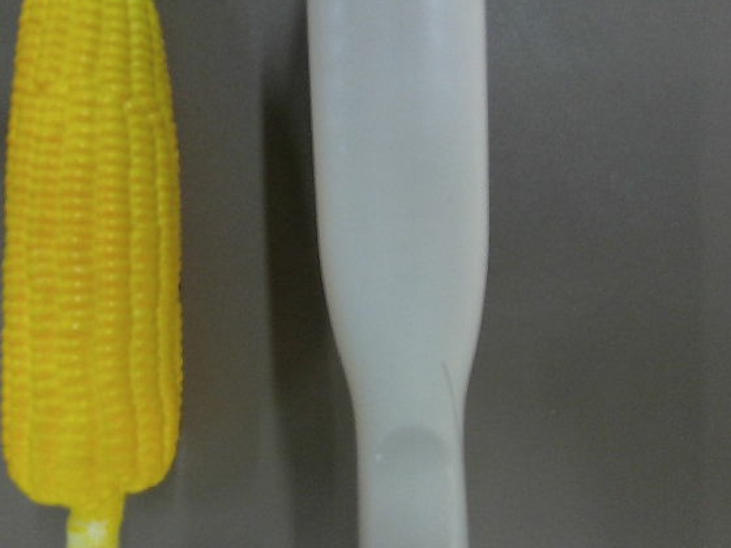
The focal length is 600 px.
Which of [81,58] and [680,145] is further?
[680,145]

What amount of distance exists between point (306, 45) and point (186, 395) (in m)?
0.125

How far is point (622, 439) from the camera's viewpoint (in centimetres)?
20.7

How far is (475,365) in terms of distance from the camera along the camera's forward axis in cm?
20.6

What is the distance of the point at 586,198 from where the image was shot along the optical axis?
204 mm

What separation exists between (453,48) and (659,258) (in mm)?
124

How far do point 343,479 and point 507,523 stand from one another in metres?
0.058

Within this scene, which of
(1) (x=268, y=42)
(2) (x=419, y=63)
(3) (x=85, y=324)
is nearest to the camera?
(2) (x=419, y=63)

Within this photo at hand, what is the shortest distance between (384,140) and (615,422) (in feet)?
0.467

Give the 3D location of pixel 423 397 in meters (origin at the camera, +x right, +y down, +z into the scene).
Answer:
(0.012, 0.025, 0.121)

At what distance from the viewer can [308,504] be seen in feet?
0.679

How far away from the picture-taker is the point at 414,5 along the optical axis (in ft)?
0.387

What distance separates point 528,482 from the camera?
208mm

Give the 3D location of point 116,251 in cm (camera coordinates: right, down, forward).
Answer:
(-6.5, -0.6, 15.7)

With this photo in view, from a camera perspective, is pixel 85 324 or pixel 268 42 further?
pixel 268 42

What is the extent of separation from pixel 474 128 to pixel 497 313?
95 mm

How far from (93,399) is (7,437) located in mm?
27

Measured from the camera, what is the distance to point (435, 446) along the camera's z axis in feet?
0.399

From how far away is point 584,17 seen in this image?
20.2cm

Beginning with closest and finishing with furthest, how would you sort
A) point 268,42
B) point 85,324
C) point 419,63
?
point 419,63
point 85,324
point 268,42

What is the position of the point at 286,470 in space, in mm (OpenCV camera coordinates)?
(-27, 67, 207)

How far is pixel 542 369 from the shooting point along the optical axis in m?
0.207

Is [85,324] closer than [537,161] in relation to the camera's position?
Yes
